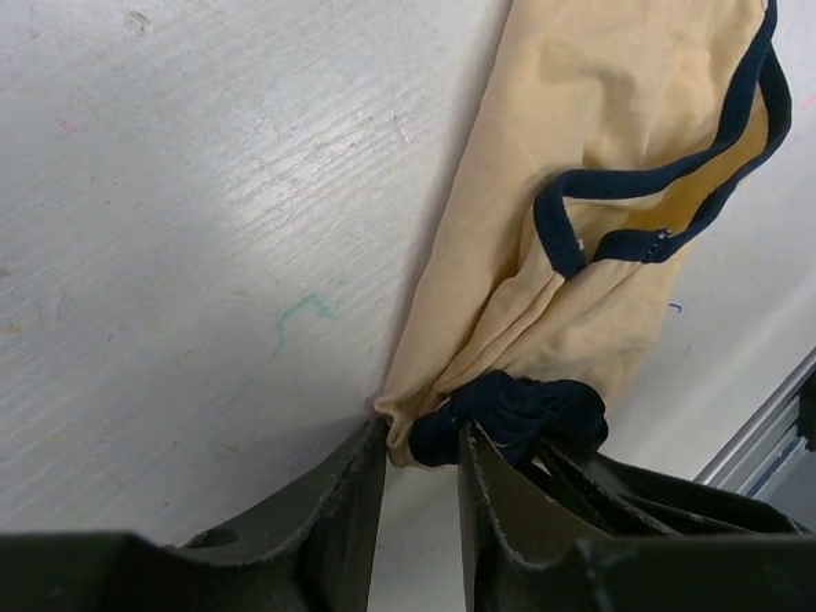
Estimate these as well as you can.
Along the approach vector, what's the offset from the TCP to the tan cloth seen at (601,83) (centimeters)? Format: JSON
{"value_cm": 5.9}
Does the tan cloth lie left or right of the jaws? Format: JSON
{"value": "right"}
